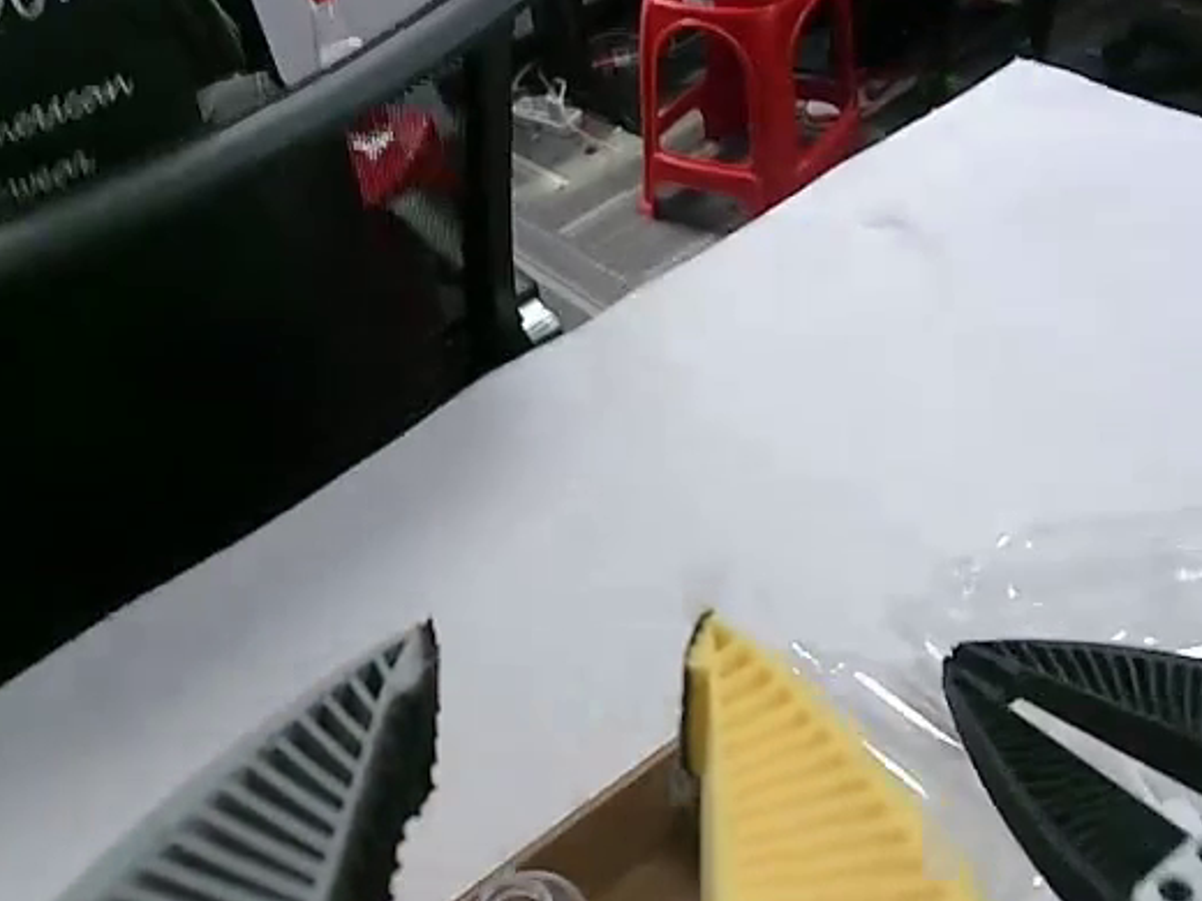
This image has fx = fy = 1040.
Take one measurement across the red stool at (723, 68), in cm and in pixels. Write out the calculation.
Physical span ≈ 38.3 cm
Opposite edges: (639, 68), (856, 68)
Apparent span = 856 - 639 = 217 px
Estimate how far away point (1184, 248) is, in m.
0.538
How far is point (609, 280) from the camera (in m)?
1.765
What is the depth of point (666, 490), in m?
0.493
